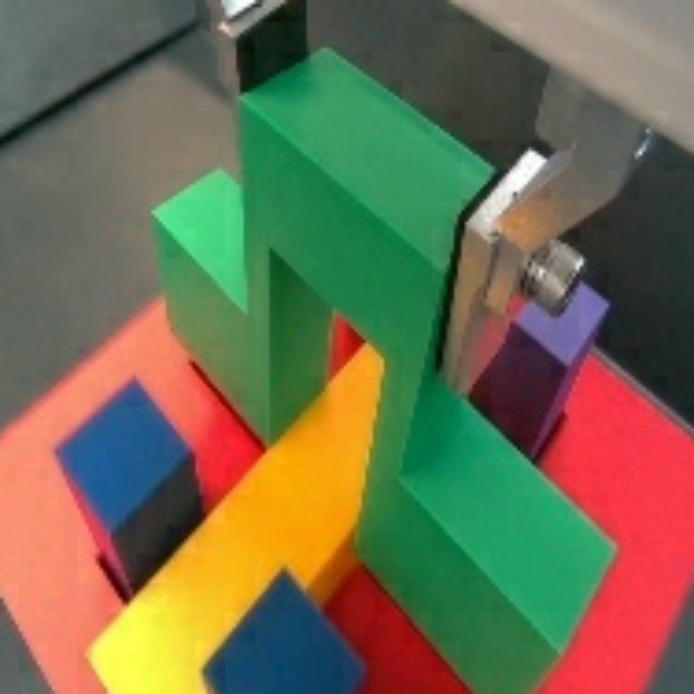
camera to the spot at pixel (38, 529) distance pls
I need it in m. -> 0.213 m
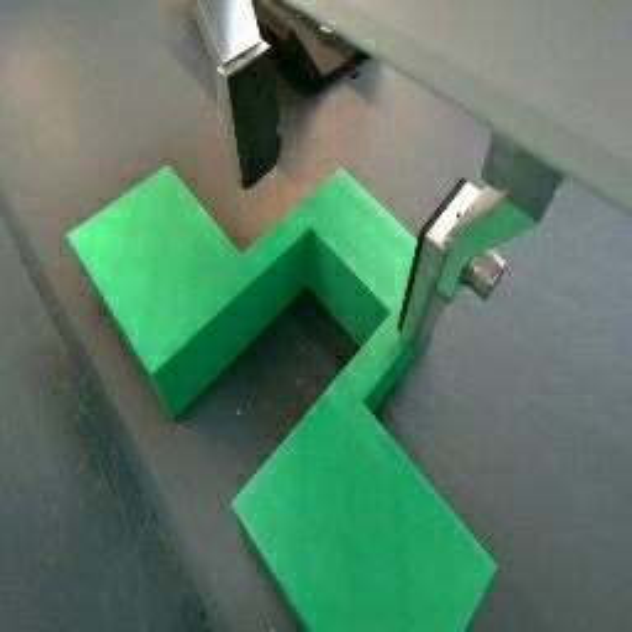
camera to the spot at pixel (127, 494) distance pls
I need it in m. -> 0.127 m
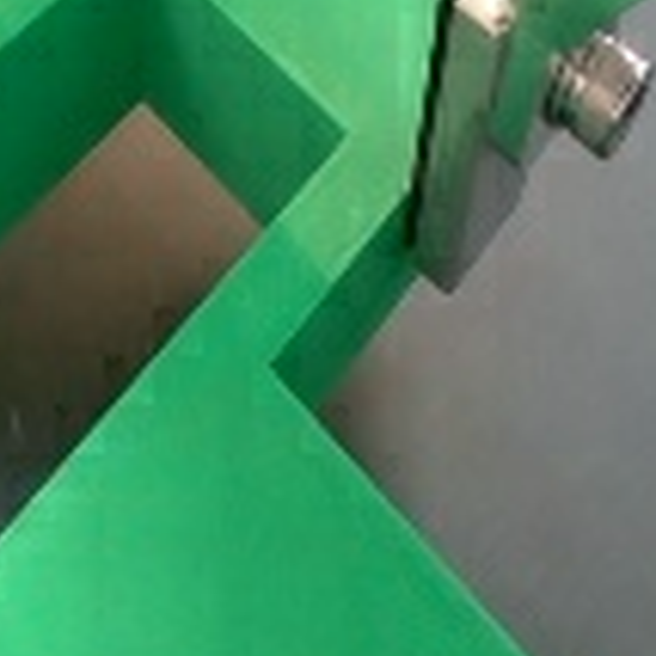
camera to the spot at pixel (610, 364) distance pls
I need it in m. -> 0.192 m
